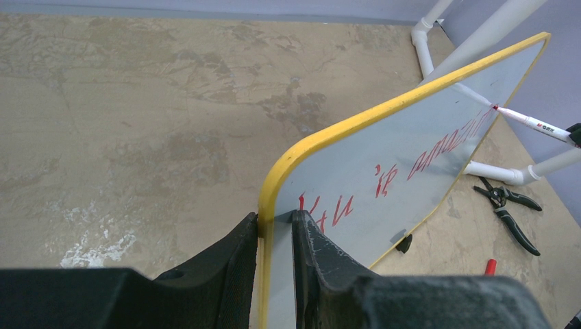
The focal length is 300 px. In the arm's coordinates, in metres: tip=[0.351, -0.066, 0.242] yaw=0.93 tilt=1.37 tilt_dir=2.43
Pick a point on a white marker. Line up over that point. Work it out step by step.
White marker: pixel (551, 130)
Going straight down, the gripper lands at: (279, 215)
Gap right in the picture ~ 0.279 m
Gap up in the picture ~ 0.122 m
Picture right, in the arm's axes = (cos(yaw), sin(yaw)) = (cos(0.93), sin(0.93)) = (0.598, 0.802)
Picture up, in the arm's axes = (-sin(yaw), cos(yaw)) = (-0.802, 0.598)
Move = gap right * picture right + gap up * picture up = 0.279 * (0.598, 0.802) + 0.122 * (-0.802, 0.598) = (0.069, 0.297) m
Target = tip + move = (0.351, -0.066) + (0.069, 0.297) = (0.420, 0.231) m
Distance to move = sqrt(0.069**2 + 0.297**2) = 0.305 m
Lined up before moving (within 0.02 m)? 0.305 >= 0.02, so no
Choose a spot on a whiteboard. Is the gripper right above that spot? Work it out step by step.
Whiteboard: pixel (370, 173)
Going straight down, the gripper lands at: (279, 215)
Gap right in the picture ~ 0.061 m
Gap up in the picture ~ 0.038 m
Picture right, in the arm's axes = (cos(yaw), sin(yaw)) = (cos(0.93), sin(0.93)) = (0.598, 0.802)
Picture up, in the arm's axes = (-sin(yaw), cos(yaw)) = (-0.802, 0.598)
Move = gap right * picture right + gap up * picture up = 0.061 * (0.598, 0.802) + 0.038 * (-0.802, 0.598) = (0.006, 0.072) m
Target = tip + move = (0.351, -0.066) + (0.006, 0.072) = (0.357, 0.006) m
Distance to move = sqrt(0.006**2 + 0.072**2) = 0.072 m
Lined up (within 0.02 m)? 0.072 >= 0.02, so no
